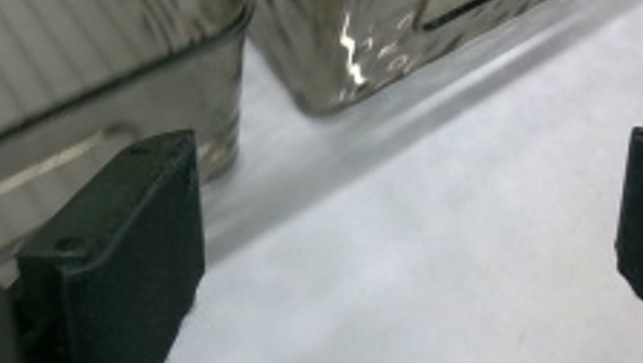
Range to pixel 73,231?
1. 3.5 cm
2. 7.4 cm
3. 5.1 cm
2. 7.4 cm
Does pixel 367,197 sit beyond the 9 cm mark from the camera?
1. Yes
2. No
1. Yes
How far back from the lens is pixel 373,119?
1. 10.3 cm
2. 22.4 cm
2. 22.4 cm
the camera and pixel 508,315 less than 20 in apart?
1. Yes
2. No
1. Yes
